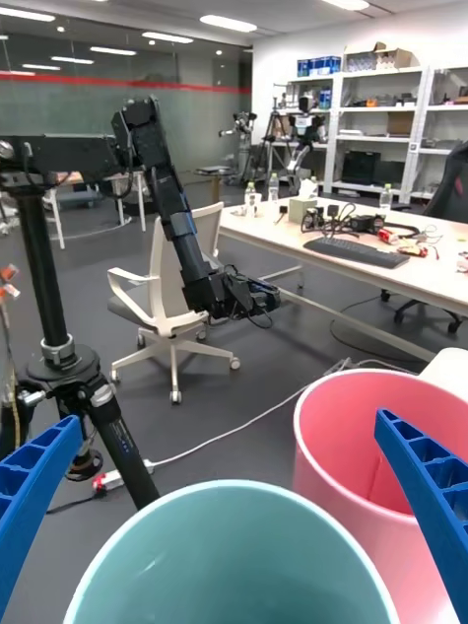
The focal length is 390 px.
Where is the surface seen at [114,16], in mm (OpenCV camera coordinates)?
(-1857, -4604, 5981)

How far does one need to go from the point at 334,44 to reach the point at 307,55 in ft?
1.65

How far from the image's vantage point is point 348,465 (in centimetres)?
40.6

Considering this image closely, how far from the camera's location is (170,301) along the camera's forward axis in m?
1.83

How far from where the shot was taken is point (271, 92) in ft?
24.63

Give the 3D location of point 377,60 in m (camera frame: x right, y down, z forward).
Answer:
(2.282, -3.988, 6.117)

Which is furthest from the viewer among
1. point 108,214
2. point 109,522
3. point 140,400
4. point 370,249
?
point 108,214

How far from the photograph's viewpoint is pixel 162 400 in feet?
6.77

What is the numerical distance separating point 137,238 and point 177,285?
10.181 ft

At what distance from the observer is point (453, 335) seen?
2640mm

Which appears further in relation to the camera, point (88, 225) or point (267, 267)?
point (88, 225)

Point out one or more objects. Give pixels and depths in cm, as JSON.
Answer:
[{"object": "cluttered workbench", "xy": [431, 277], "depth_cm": 145.3}]

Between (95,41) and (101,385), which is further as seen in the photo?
(95,41)

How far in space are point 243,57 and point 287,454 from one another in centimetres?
804.1

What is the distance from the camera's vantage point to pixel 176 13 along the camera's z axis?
6038 mm

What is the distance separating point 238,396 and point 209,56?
23.759 ft

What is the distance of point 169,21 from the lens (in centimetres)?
642.7

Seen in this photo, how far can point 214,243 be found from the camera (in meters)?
1.90
